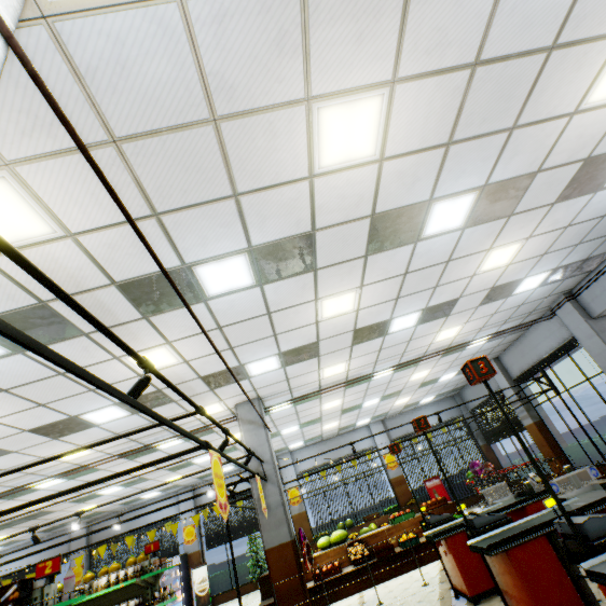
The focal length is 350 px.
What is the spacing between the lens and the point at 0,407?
6.08 meters

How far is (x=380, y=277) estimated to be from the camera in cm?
631

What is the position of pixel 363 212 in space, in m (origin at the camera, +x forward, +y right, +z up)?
(4.75, 0.85, 1.24)

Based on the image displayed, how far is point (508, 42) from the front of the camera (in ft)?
11.0

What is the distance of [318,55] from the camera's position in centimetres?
296

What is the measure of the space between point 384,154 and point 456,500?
14.8 feet

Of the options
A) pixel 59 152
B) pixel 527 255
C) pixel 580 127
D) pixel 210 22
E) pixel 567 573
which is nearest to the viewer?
pixel 210 22

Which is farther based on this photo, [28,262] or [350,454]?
[350,454]

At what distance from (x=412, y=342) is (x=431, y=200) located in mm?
5631

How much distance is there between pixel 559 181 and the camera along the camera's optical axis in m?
5.51

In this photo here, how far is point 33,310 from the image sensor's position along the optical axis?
4.43 meters

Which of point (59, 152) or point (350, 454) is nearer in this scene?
point (59, 152)

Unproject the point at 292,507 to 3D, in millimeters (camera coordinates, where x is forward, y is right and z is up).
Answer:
(16602, -477, -9834)

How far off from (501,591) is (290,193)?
5.39 m

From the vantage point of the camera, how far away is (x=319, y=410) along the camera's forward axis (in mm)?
12910

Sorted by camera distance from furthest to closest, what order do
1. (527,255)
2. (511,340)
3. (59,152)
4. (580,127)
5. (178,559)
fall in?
(178,559) → (511,340) → (527,255) → (580,127) → (59,152)

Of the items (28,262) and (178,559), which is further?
(178,559)

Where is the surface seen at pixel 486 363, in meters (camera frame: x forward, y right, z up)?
(3.08, 1.66, -0.55)

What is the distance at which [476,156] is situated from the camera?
177 inches

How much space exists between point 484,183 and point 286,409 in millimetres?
8929

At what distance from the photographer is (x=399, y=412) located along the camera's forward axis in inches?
726

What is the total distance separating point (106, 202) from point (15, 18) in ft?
5.70

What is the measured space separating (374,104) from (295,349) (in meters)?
5.38
